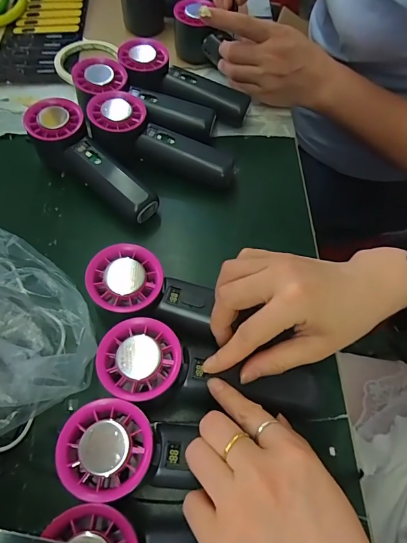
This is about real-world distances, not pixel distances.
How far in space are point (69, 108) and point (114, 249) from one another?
18.1 centimetres

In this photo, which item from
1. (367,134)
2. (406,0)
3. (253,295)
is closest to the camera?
(253,295)

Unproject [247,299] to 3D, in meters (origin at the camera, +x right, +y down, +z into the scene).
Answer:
(0.030, 0.019, 0.248)

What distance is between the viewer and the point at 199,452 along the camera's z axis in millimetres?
201

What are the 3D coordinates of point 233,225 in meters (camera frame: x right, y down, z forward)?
(0.031, -0.047, 0.380)

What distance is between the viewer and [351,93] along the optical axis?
41.4 centimetres

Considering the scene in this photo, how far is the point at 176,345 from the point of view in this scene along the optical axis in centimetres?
26.2

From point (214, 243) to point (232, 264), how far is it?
0.107 meters

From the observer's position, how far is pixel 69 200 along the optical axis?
37.9 centimetres

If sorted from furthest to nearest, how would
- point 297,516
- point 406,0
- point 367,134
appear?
point 367,134, point 406,0, point 297,516

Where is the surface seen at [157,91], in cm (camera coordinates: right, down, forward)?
(-5.1, -20.2, 41.3)

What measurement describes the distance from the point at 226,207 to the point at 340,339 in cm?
19.7

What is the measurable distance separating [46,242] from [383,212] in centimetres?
49.6

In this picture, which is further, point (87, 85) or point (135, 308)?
point (87, 85)

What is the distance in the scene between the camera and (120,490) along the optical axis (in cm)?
21.6

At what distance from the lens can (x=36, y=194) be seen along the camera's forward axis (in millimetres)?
393

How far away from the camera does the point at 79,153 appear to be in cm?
36.4

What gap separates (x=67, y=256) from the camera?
0.354 m

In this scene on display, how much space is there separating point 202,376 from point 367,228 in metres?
0.462

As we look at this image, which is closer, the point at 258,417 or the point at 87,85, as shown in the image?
the point at 258,417

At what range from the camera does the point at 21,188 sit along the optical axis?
0.413 m

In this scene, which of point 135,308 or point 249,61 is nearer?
point 135,308

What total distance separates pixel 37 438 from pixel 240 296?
0.187m
